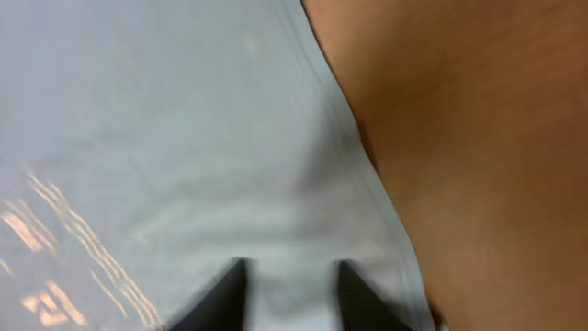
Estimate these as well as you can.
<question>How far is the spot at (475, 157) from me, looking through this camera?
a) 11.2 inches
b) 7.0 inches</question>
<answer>b) 7.0 inches</answer>
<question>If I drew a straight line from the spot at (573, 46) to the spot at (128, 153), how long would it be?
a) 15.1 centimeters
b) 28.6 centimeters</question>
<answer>b) 28.6 centimeters</answer>
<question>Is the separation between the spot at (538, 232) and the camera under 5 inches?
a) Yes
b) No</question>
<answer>b) No</answer>
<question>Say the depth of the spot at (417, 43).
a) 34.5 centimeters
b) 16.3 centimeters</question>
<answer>b) 16.3 centimeters</answer>
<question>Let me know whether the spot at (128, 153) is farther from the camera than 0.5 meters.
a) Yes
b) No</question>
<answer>b) No</answer>
